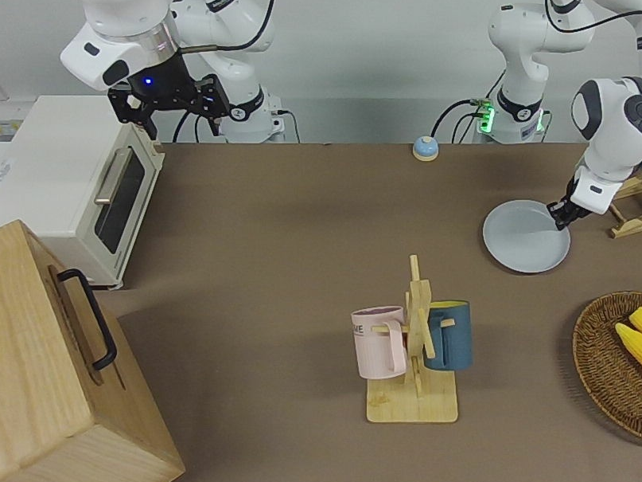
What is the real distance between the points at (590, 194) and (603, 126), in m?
0.123
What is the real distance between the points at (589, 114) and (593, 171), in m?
0.103
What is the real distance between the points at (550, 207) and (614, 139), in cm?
22.4
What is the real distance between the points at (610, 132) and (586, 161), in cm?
8.3
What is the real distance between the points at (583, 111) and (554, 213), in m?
0.221
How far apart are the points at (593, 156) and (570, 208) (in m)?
0.151
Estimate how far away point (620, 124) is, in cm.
79.4
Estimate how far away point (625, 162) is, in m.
0.828
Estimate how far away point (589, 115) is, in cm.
85.0
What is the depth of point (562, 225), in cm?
106.4
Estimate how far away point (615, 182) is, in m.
0.878
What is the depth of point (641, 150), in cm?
80.3
